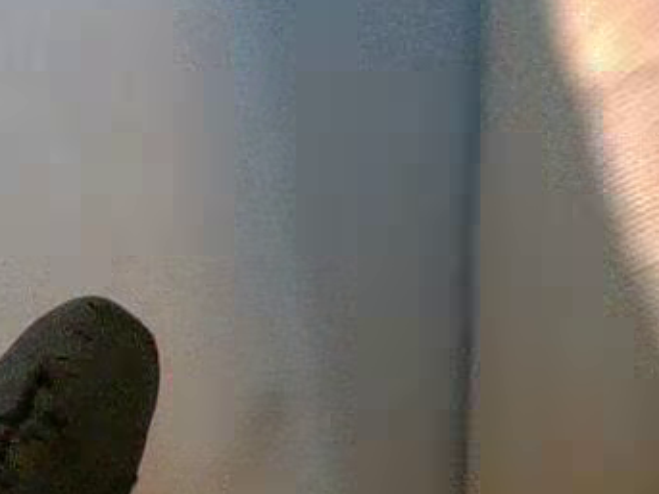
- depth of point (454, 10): 29.3 centimetres
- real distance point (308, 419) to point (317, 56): 17.4 centimetres
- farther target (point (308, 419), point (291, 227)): Point (308, 419)
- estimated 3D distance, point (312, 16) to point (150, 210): 9.4 centimetres
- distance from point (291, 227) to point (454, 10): 10.5 centimetres
